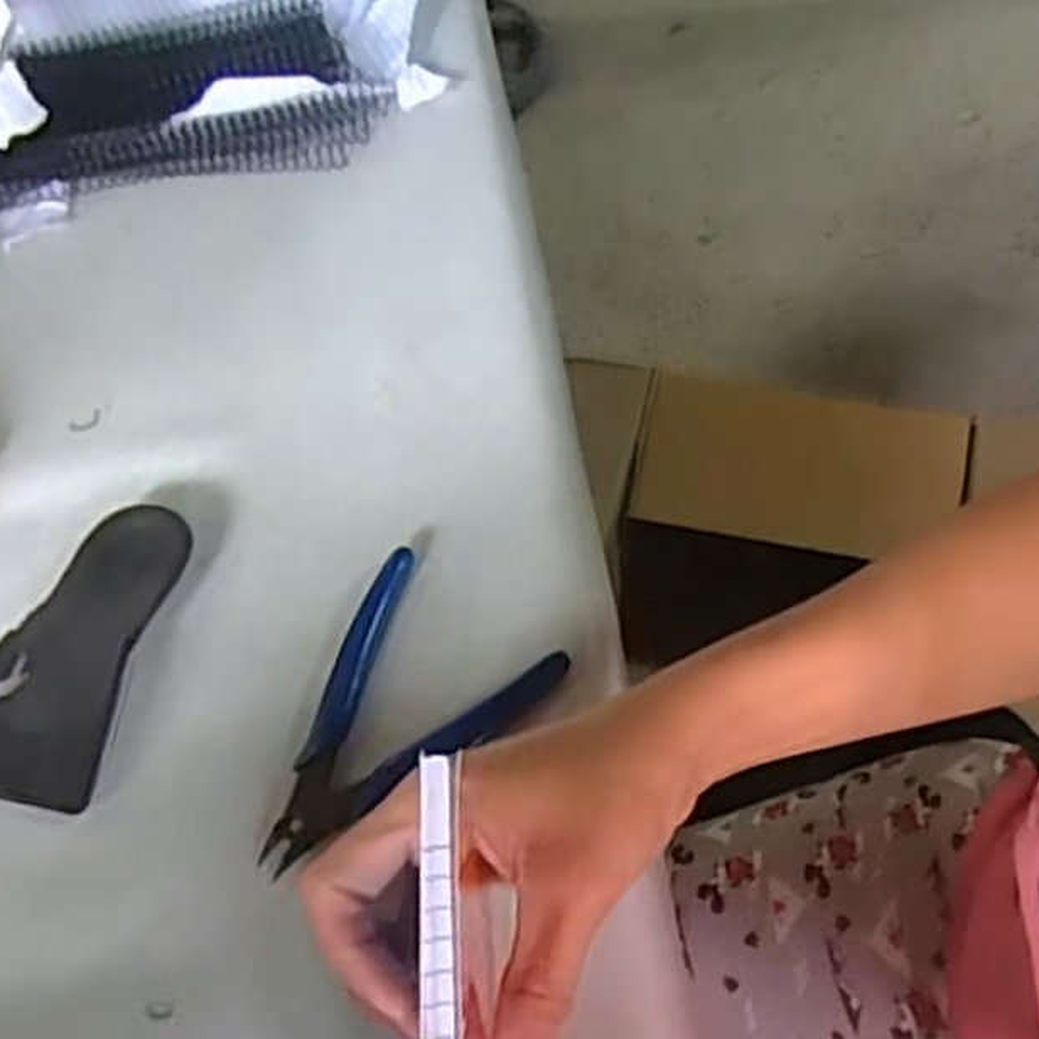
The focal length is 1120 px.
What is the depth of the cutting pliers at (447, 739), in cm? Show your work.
Edges: (271, 878), (569, 656)
Actual size parallel to the image plane ≈ 13.6 cm
Size in the image = √((569 - 271)² + (878 - 656)²) = 372 px
Depth = focal length × actual size / size in the image = 1120 × 13.6 / 372 = 40.9 cm
